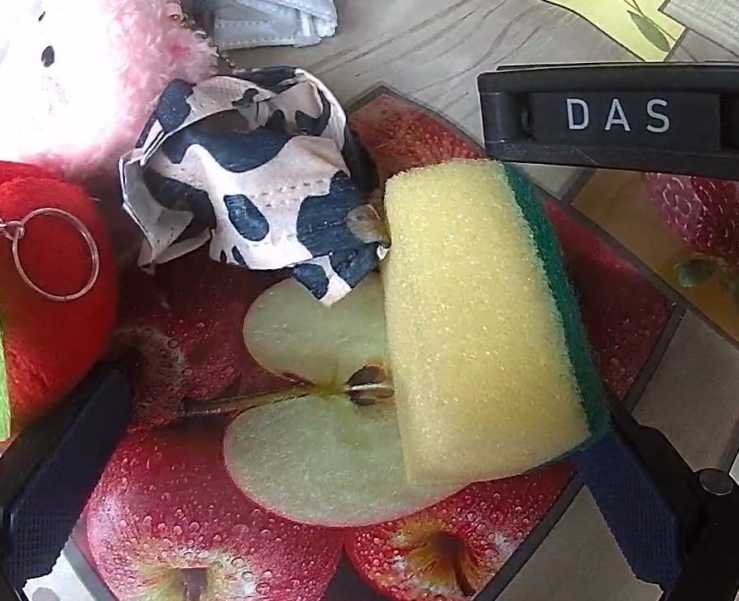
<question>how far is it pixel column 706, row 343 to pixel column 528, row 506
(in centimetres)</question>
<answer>7.1 centimetres</answer>
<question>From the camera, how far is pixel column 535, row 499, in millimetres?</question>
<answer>About 105 millimetres.</answer>
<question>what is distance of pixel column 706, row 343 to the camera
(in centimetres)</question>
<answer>Somewhere near 12.4 centimetres.</answer>
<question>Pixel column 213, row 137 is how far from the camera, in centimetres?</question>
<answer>9.7 centimetres from the camera.</answer>
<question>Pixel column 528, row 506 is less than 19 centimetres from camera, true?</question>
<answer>Yes.</answer>
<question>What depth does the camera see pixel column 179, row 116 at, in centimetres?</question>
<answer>Roughly 9.5 centimetres from the viewpoint.</answer>
